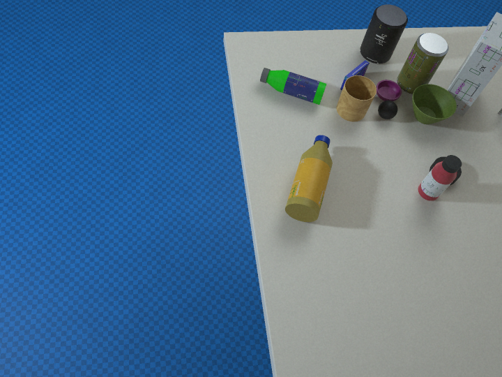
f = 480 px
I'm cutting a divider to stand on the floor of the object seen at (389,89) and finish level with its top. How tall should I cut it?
0.013m
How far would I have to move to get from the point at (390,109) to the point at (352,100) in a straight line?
0.093m
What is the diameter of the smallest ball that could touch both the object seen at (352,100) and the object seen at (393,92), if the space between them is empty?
0.037m
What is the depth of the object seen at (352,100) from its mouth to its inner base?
0.066m
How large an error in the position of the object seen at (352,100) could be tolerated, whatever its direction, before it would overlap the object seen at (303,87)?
0.034m
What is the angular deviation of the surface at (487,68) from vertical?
0°
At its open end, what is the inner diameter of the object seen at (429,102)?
0.090m
